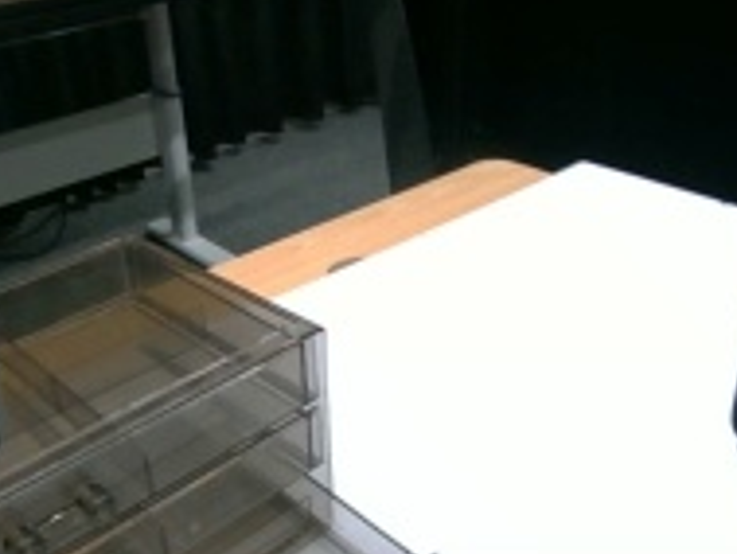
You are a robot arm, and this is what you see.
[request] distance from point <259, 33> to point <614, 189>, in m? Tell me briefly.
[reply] 2.19 m
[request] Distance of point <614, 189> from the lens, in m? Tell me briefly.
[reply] About 0.72 m.
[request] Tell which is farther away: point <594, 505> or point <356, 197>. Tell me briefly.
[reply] Point <356, 197>, by depth.
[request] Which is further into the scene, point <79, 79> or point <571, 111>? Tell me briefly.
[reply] It would be point <79, 79>.
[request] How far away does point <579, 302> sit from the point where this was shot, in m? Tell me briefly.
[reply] 0.55 m.
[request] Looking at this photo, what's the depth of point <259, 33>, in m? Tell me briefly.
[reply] Point <259, 33> sits about 2.72 m away.
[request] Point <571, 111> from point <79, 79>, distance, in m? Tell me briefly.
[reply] Looks like 1.43 m.
